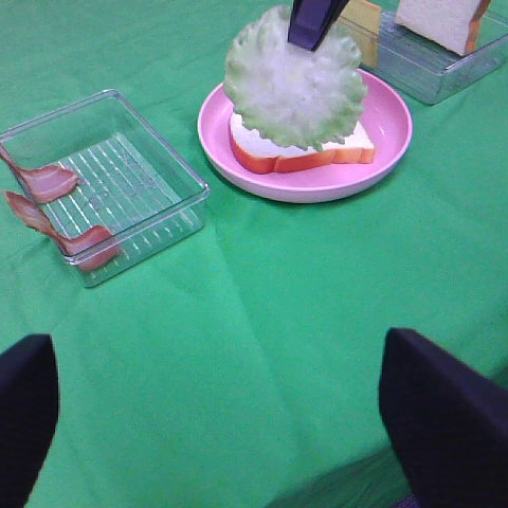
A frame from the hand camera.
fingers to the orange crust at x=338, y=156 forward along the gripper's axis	0.397 m
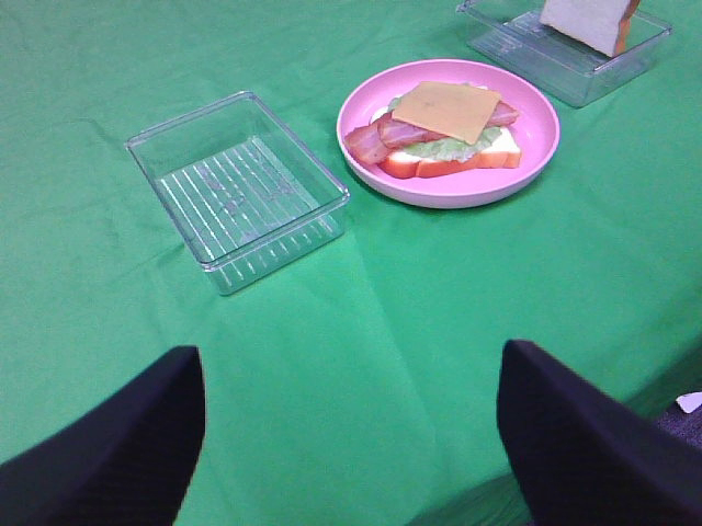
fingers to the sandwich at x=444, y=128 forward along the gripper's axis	0.409 m
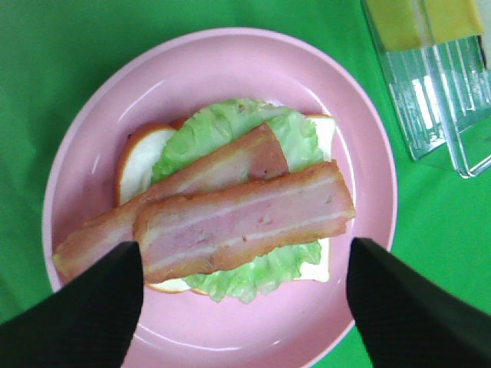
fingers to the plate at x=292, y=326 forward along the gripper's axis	0.097 m
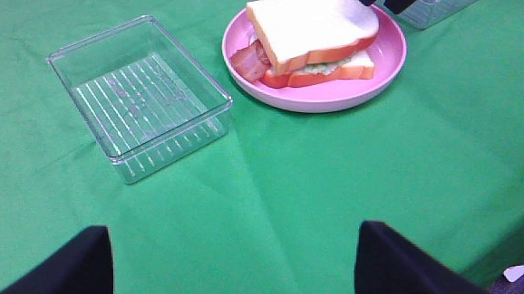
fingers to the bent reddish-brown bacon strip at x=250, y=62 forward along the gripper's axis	0.403 m
